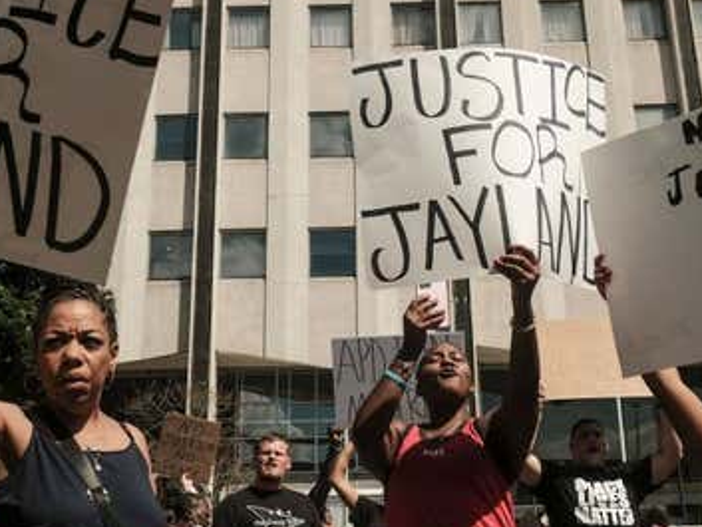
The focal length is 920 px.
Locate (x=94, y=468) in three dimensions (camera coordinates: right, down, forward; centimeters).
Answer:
(-67, 54, 241)

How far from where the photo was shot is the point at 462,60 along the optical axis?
15.4ft

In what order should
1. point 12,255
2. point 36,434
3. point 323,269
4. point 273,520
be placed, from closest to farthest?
1. point 36,434
2. point 12,255
3. point 273,520
4. point 323,269

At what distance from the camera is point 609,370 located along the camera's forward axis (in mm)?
16886

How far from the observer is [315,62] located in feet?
88.8

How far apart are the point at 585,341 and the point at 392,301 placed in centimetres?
764

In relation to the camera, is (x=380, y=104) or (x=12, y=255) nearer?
(x=12, y=255)

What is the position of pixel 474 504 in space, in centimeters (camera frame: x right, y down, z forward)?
(48, 94, 358)

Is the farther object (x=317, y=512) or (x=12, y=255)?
(x=317, y=512)

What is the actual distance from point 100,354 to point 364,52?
25.2m

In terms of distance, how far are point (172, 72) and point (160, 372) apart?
879 centimetres

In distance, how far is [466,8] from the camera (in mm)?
27274

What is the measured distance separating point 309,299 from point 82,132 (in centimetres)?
2184

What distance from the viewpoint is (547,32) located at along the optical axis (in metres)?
27.0

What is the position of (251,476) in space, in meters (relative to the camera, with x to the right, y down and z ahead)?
(-2.32, 4.98, 21.53)

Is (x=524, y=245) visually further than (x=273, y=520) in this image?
No

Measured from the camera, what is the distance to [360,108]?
4783 millimetres

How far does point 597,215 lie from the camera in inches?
165

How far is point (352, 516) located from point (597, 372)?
11.6 meters

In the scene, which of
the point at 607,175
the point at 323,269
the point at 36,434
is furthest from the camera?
the point at 323,269

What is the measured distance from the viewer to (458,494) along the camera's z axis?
359 centimetres

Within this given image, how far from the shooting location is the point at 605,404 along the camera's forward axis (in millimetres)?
24434

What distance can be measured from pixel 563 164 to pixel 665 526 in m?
7.98
